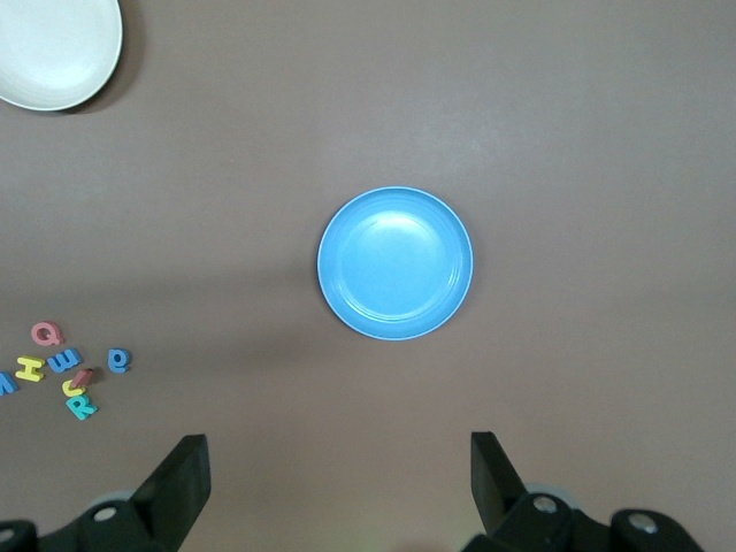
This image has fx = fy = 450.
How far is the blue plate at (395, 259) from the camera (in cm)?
57.2
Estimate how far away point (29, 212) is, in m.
0.571
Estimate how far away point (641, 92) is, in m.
0.557
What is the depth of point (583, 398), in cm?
62.7
